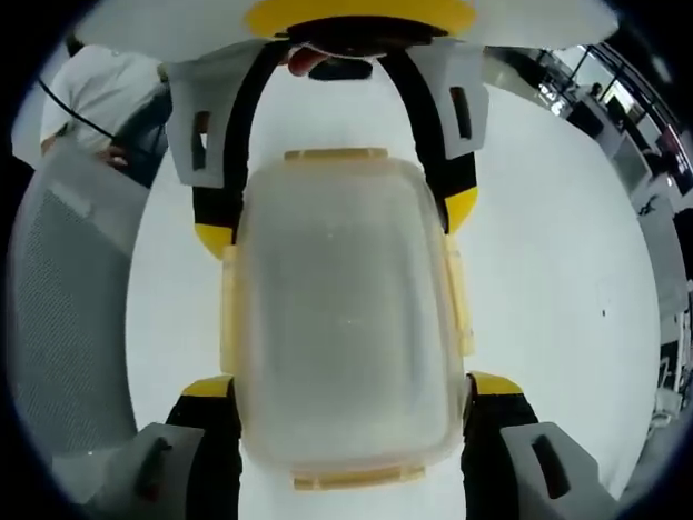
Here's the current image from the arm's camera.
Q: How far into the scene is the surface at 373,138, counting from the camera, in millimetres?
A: I'd say 236 millimetres.
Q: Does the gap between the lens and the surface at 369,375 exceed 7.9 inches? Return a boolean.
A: False
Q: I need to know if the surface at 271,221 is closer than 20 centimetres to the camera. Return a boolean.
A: True
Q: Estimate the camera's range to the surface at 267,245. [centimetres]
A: Looks like 15.2 centimetres.
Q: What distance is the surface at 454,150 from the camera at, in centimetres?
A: It's roughly 8.7 centimetres from the lens.
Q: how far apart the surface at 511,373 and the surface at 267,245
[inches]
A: It's about 9.0 inches.
